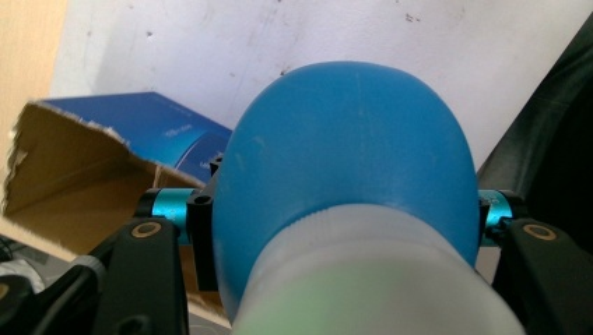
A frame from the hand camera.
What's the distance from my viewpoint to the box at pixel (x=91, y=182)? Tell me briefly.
Looks like 305 mm.

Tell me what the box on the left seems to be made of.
It seems to be made of corrugated cardboard.

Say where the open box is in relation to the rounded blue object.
Next to it, on its left.

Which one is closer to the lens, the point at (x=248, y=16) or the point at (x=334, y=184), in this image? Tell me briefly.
The point at (x=334, y=184), by the look of it.

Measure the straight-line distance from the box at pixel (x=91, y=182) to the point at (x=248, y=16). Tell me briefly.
Close to 241 mm.

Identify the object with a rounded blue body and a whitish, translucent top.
It looks like a plastic bottle with a cap, seen from above.

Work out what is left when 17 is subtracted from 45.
Subtracting 17 from 45 leaves 28.

